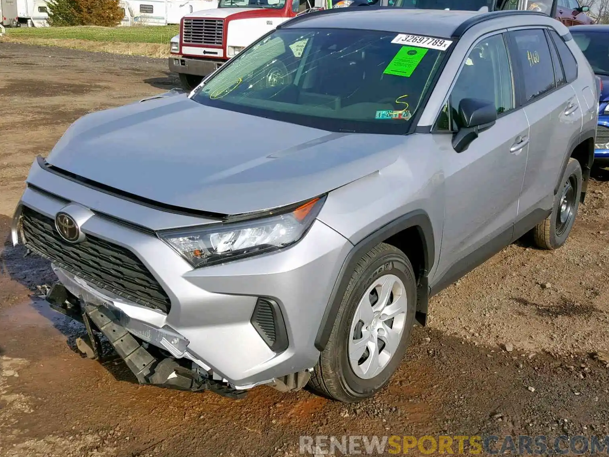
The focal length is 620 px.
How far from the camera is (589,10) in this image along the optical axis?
15695mm

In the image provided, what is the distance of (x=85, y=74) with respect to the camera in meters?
16.2

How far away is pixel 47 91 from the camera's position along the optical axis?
1297cm

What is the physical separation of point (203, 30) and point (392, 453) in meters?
11.4

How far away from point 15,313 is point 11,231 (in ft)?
3.59

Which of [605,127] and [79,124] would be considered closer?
[79,124]

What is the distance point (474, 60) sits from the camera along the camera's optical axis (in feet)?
12.3

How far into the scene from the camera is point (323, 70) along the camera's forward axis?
384 cm

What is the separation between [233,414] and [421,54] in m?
2.26

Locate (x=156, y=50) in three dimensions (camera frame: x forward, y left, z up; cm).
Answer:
(2428, 573, 689)

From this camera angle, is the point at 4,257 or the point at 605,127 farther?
the point at 605,127

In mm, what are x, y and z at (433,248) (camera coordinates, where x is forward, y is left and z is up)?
(3279, -677, -106)

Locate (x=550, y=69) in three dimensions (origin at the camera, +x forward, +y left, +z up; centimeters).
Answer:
(466, -184, 119)

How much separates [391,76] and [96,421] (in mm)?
2417

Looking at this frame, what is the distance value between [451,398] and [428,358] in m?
0.41

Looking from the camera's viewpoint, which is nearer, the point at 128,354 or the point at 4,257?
the point at 128,354

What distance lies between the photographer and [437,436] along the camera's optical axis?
2998 millimetres

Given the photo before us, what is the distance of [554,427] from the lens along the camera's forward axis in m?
3.07

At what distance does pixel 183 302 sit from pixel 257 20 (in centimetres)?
1095

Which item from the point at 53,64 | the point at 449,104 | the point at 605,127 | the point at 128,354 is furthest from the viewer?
the point at 53,64

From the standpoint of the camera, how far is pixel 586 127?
5.06 m

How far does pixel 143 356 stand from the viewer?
2784 mm

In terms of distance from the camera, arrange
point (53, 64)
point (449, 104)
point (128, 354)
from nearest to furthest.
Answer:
1. point (128, 354)
2. point (449, 104)
3. point (53, 64)
